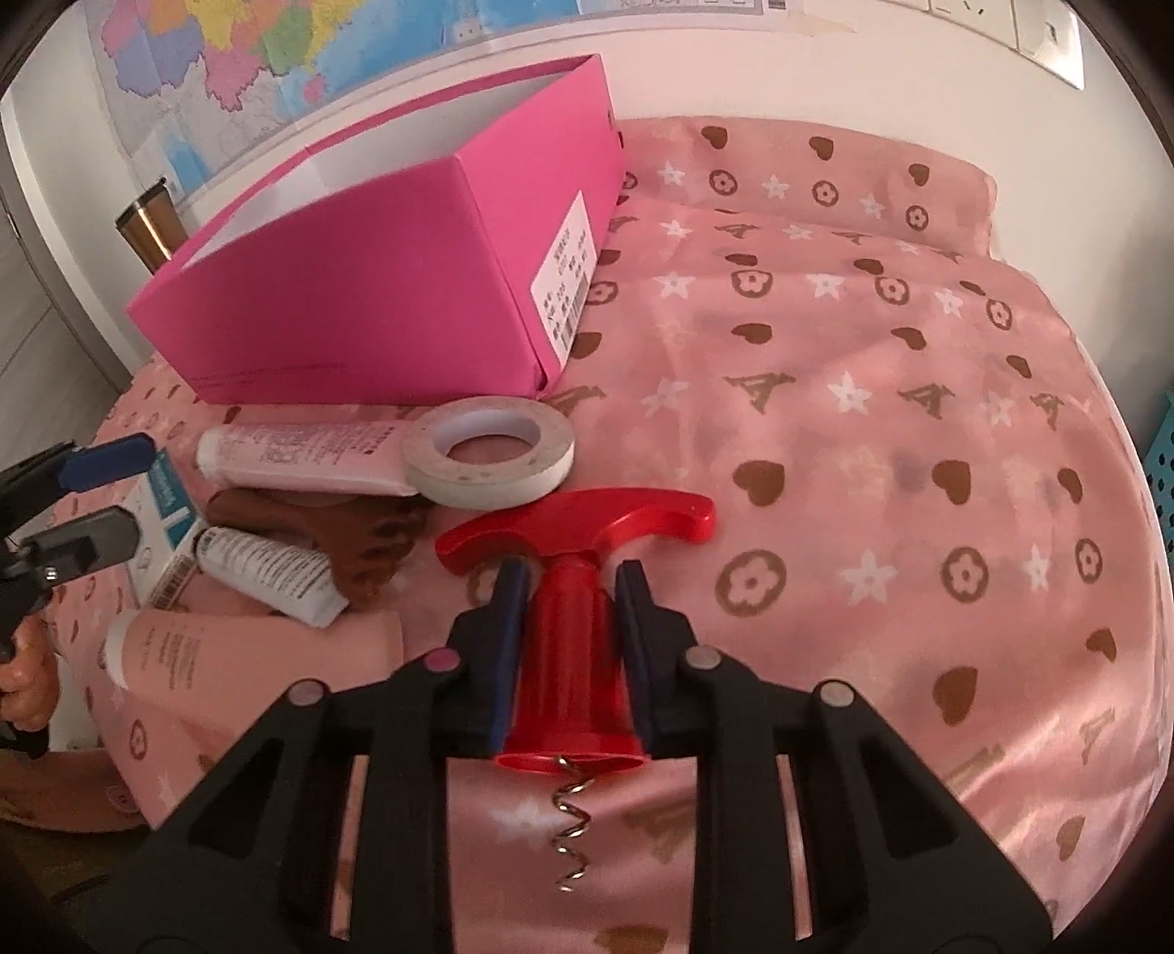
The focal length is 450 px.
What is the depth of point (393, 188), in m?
0.103
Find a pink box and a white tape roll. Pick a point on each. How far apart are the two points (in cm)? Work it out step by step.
Pink box: at (417, 256), depth ~ 12.5 cm
White tape roll: at (515, 481), depth ~ 13.4 cm
Gap in the image plane ~ 7.6 cm
Depth gap = 13.4 - 12.5 = 0.9 cm
Distance = sqrt(gap in the image plane**2 + depth gap**2) = sqrt(7.6**2 + 0.9**2) = 7.7 cm
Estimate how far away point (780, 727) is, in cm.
6.3
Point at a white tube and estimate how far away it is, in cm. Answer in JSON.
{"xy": [287, 577], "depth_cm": 13.4}
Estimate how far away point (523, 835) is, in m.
0.087
